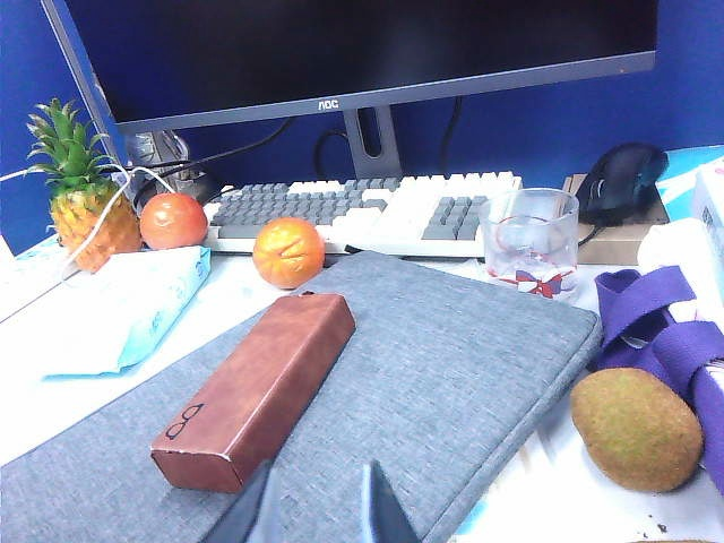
Measured in 3D, the distance from the spot at pixel (x=247, y=365) to the spot at pixel (x=72, y=257) is eighteen inches.
The spot at pixel (x=126, y=170) and the spot at pixel (x=369, y=180) are thirteen inches apart.
In camera coordinates, the spot at pixel (x=72, y=315) has a depth of twenty inches.
The real-world distance between the spot at pixel (x=634, y=43) and the spot at pixel (x=672, y=148) is approximately seven inches.
